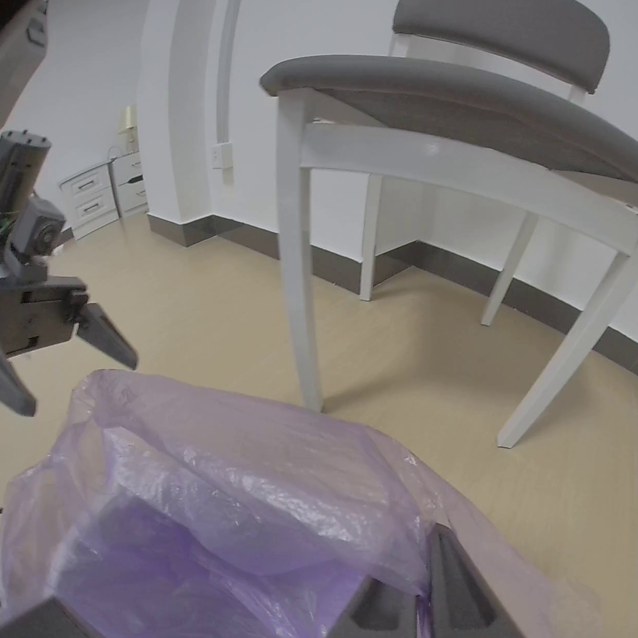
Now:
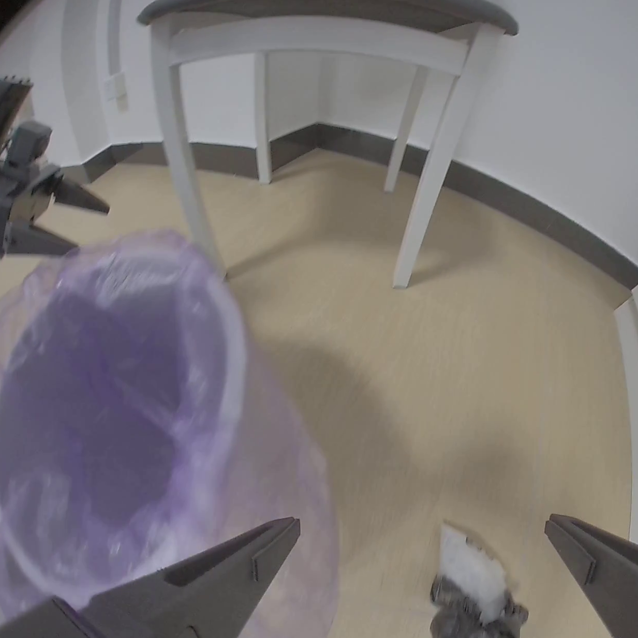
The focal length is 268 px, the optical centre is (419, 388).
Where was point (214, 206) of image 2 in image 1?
[313, 316]
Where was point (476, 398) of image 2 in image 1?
[576, 579]
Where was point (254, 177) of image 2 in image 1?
[355, 292]
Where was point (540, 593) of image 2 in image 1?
out of view
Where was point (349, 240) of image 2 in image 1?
[452, 384]
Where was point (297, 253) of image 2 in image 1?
[400, 394]
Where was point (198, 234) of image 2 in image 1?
[305, 368]
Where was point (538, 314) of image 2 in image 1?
[633, 473]
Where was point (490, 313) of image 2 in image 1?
[590, 477]
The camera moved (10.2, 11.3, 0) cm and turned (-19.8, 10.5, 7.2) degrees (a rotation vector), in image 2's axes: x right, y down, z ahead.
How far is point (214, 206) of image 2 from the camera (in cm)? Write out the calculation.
Same point in image 1: (313, 316)
Lens distortion: too large to triangulate
Estimated depth ≈ 45.9 cm
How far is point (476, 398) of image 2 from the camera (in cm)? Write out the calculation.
Same point in image 1: (576, 579)
Lens distortion: too large to triangulate
Estimated depth ≈ 42.9 cm
